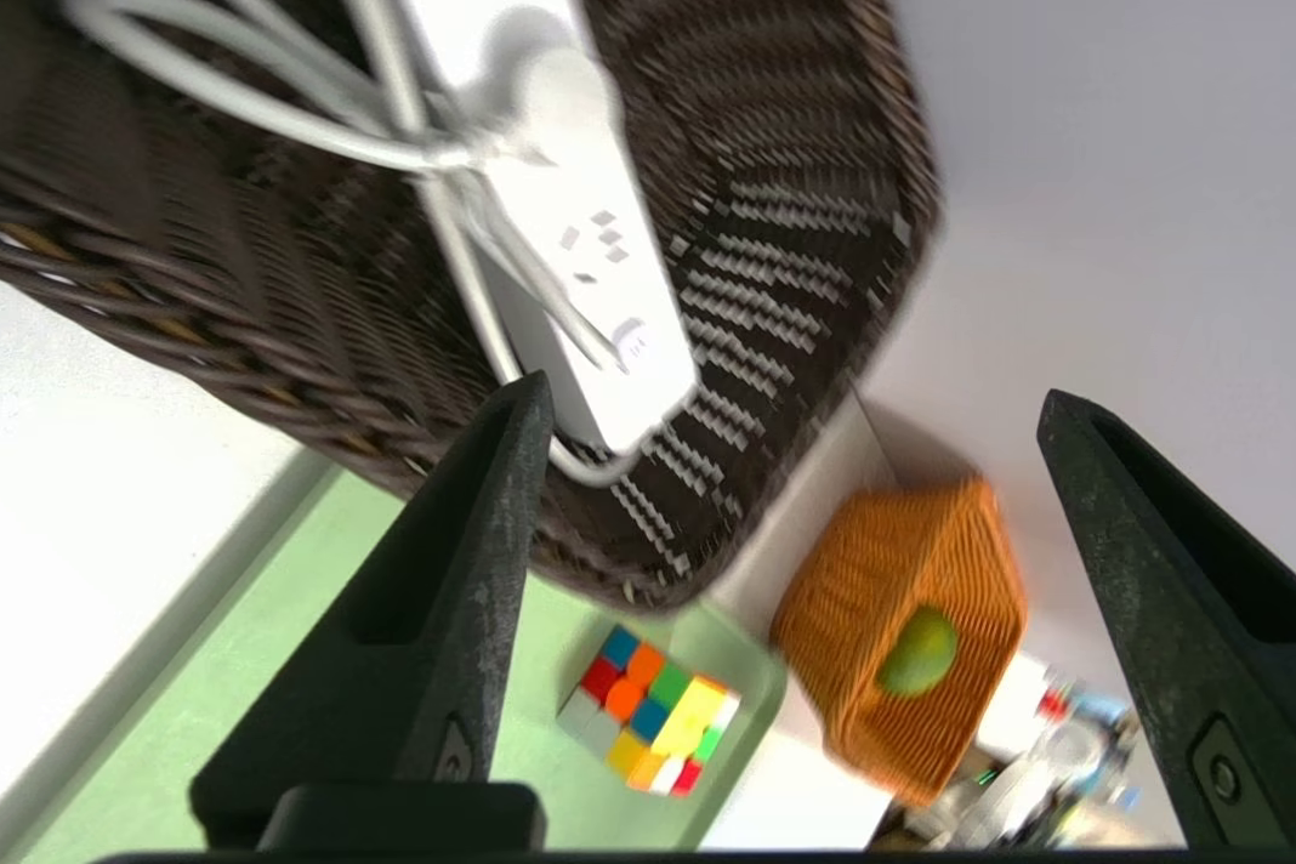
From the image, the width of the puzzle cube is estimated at 0.076 m.
